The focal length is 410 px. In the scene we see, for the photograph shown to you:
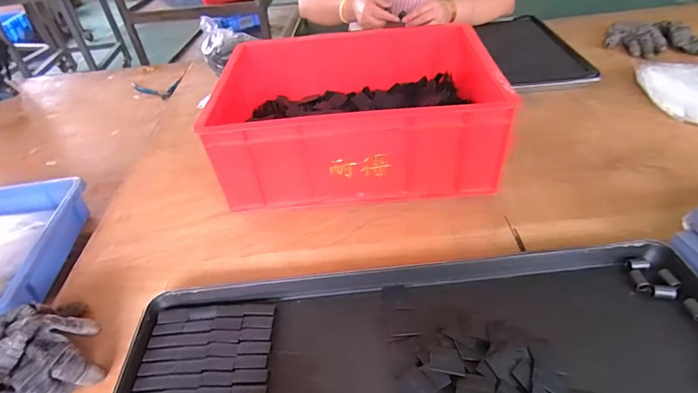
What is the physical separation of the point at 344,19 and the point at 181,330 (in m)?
0.848

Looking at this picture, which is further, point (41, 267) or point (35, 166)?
point (35, 166)

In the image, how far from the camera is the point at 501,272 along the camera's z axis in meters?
0.470

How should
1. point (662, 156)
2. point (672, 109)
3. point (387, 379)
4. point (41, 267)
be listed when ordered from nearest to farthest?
point (387, 379) < point (41, 267) < point (662, 156) < point (672, 109)

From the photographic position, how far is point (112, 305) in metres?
0.496

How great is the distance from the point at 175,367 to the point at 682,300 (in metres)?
0.521

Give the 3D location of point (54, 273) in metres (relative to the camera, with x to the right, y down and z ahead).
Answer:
(-0.393, 0.103, 0.548)

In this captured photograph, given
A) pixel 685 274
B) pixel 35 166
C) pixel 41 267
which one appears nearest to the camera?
pixel 685 274

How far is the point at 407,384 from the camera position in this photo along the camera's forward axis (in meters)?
0.384

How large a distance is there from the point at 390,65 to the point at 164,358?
577mm

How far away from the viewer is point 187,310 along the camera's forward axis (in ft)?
1.519

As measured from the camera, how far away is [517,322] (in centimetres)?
43.0

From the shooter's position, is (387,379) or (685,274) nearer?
(387,379)

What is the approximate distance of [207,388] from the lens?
389mm

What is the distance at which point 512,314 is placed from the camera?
1.436 ft

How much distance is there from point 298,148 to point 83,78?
907 millimetres

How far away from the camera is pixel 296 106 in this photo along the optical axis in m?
0.718

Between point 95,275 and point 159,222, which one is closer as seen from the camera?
point 95,275

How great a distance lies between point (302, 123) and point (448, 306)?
27.4 centimetres

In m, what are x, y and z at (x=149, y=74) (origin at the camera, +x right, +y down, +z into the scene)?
(-0.520, -0.317, 1.069)

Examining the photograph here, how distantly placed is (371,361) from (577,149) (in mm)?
470

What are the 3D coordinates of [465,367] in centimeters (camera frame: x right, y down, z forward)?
(10.8, 15.9, 38.1)

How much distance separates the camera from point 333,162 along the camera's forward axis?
0.546 m
